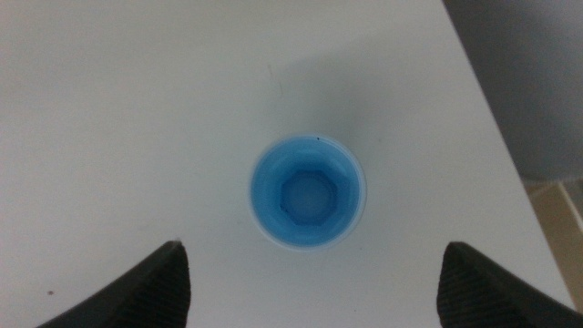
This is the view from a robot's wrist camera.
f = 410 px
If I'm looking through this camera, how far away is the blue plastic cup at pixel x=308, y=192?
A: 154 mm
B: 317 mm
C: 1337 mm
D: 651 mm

B

